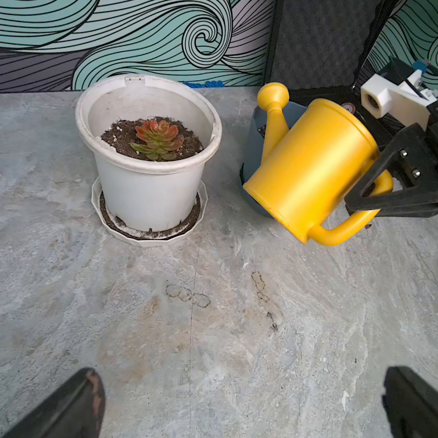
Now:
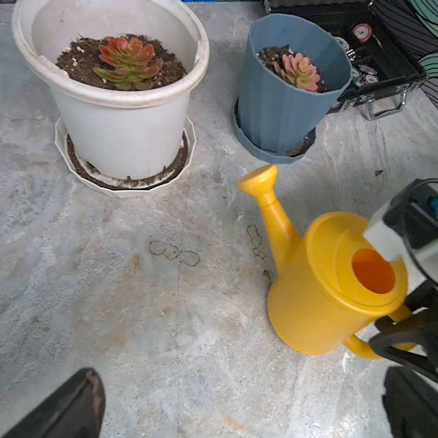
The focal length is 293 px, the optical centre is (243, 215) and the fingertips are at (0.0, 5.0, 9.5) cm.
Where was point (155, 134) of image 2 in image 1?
[175, 194]
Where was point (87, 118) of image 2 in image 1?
[123, 182]
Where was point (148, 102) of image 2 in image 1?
[175, 170]
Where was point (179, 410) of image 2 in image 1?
out of view
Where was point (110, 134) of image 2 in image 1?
[140, 194]
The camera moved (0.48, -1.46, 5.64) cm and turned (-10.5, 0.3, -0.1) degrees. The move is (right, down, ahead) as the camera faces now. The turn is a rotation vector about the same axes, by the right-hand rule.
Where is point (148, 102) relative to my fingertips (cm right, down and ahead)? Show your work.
Same point in image 1: (175, 170)
Lens distortion: small
Corrected for the turn = (175, 170) rotated by (10.5, -0.3, 0.1) degrees = (170, 113)
Shift in x = 170 - 148 = 22 px
Pixels from centre = 170 - 243 = -73 px
Depth = (focal length · move right - pixels from centre · move ahead) / shift = (293 · 0.48 - (-73) · 5.64) / 22 = (140.64 - (-411.72)) / 22 = 552.36 / 22 = 25.1 cm
Right of the camera ≈ -8.1 cm
Down from the camera ≈ -9.0 cm
From the fingertips = (right, down, depth) - fingertips = (-8.1, -9.0, 25.1) - (0.0, 5.0, 9.5) = (-8.1, -14.0, 15.6) cm
Is that point where the fingertips would close? no
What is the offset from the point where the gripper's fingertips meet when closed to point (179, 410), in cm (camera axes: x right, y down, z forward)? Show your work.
Same point in image 1: out of view, so can't triangulate
Depth by eye ≈ 27.8 cm
Right of the camera ≈ -6.1 cm
Down from the camera ≈ 17.4 cm
From the fingertips = (right, down, depth) - fingertips = (-6.1, 17.4, 27.8) - (0.0, 5.0, 9.5) = (-6.1, 12.4, 18.3) cm
Is that point where the fingertips would close? no
